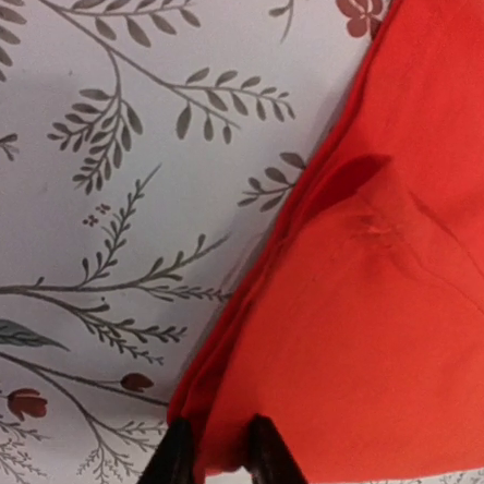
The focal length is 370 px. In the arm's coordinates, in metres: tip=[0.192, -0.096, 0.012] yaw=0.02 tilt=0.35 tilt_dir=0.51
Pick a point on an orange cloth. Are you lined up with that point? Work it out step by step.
Orange cloth: at (396, 328)
Where the gripper would land: (211, 409)
Offset right in the image ≈ 0.065 m
Offset up in the image ≈ 0.015 m
Image right, in the arm's axes = (cos(yaw), sin(yaw)) = (cos(0.02), sin(0.02)) = (1.000, 0.020)
Image up, in the arm's axes = (-sin(yaw), cos(yaw)) = (-0.020, 1.000)
Move = offset right × image right + offset up × image up = 0.065 × (1.000, 0.020) + 0.015 × (-0.020, 1.000) = (0.065, 0.016) m
Target = tip + move = (0.192, -0.096) + (0.065, 0.016) = (0.257, -0.080) m
Length of the move = √(0.065² + 0.016²) = 0.067 m
Lined up (within 0.02 m)? 0.067 ≥ 0.02, so no
